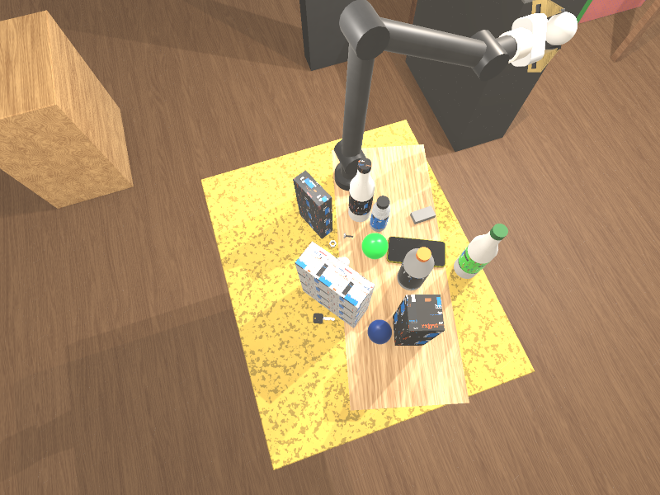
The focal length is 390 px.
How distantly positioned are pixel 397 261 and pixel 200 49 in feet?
6.68

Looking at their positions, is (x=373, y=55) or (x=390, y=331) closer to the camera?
(x=373, y=55)

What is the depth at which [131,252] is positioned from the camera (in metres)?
1.87

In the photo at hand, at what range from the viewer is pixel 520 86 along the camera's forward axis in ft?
5.58

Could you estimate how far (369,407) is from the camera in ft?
2.90

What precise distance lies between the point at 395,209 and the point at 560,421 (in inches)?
47.03

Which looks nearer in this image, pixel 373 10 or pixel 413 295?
pixel 373 10

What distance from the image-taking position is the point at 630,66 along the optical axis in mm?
2235

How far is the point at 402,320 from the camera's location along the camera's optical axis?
822 millimetres

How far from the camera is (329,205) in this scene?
35.48 inches

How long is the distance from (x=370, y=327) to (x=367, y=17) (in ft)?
2.03

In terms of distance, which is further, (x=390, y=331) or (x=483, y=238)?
(x=390, y=331)

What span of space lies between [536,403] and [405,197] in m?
1.12

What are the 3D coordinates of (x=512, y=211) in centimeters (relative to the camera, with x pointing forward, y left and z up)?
(191.1, -88.7, 17.4)

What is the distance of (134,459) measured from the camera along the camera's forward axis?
1.54 meters

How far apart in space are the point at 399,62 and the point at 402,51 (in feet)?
5.76

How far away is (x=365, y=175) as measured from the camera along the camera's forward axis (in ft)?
2.85

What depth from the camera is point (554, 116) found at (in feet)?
6.94

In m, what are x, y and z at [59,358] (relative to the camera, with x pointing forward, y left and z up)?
(1.691, 1.161, -0.477)

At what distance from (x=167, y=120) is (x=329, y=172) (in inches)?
57.13

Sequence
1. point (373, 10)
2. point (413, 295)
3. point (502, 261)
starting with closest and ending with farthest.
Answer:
point (373, 10) → point (413, 295) → point (502, 261)

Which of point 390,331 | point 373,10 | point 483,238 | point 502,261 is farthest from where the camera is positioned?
point 502,261

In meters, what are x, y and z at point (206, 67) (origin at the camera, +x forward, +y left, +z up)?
(2.291, 0.718, 1.049)
